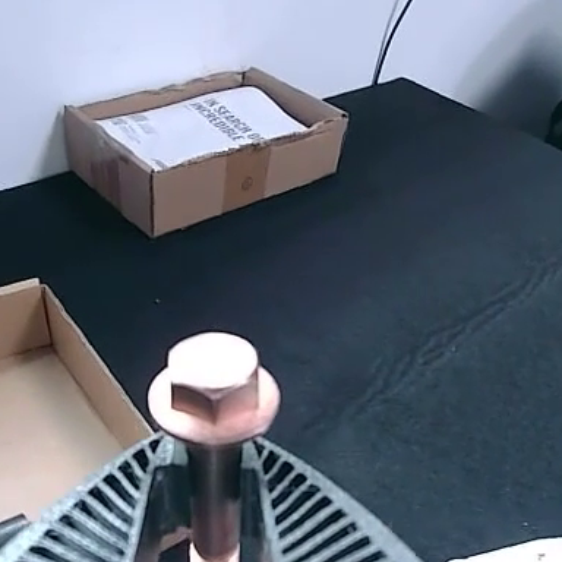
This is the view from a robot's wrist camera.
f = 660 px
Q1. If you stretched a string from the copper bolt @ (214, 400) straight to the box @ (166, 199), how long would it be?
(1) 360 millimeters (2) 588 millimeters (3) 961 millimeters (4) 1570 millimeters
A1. (1)

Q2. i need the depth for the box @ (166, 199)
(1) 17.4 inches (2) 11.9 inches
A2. (1)

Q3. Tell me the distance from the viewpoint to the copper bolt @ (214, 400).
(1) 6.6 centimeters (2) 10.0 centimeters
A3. (2)

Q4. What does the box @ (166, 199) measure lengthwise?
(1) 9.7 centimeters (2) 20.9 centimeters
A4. (2)

